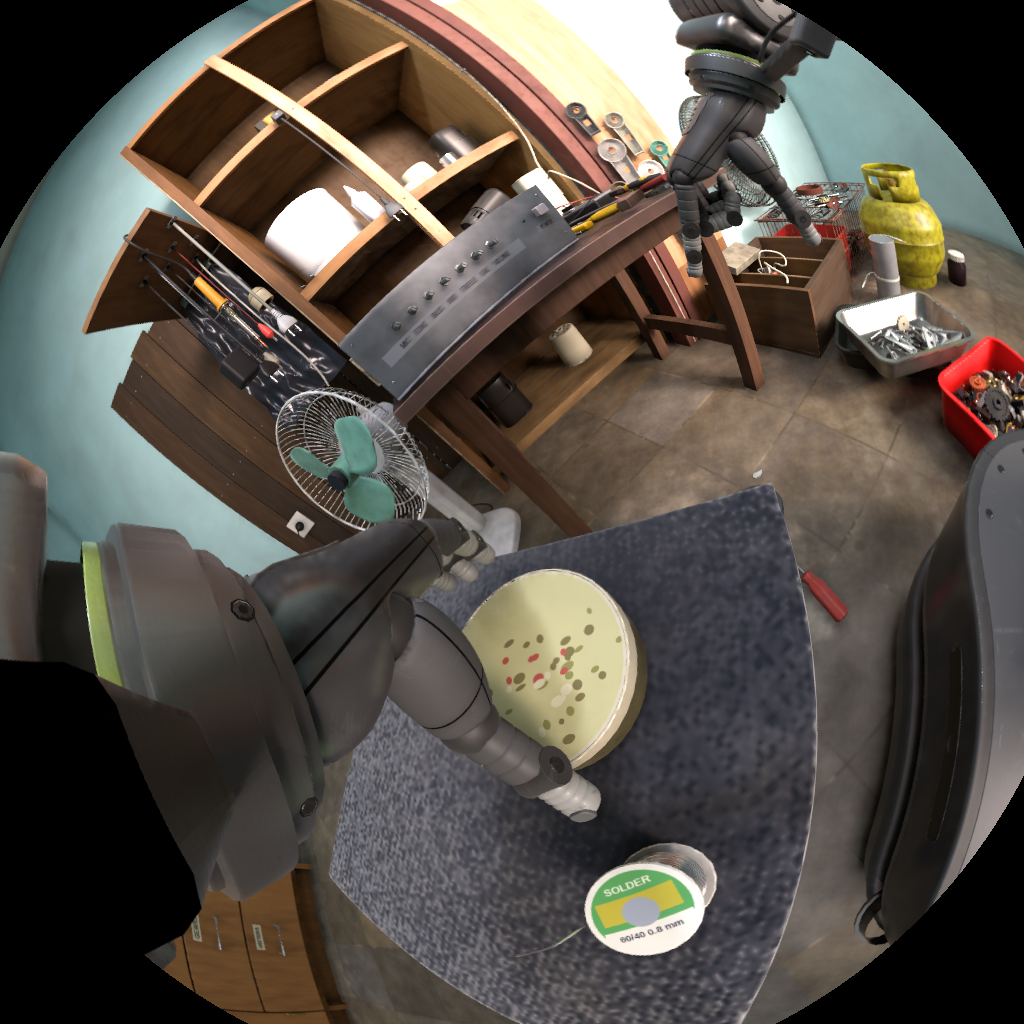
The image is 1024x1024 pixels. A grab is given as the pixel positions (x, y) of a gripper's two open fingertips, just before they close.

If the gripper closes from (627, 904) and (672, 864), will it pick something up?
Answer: No

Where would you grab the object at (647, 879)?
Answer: [[597, 851], [727, 921]]

